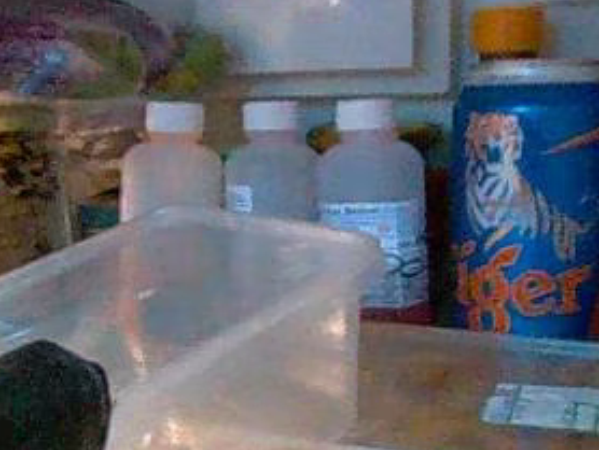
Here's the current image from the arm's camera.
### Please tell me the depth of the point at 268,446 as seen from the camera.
23.9 cm

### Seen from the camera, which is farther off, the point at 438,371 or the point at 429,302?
the point at 429,302

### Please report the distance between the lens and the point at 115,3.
40.0 cm

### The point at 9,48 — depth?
35.7 cm

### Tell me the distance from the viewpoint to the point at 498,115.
34.2 cm

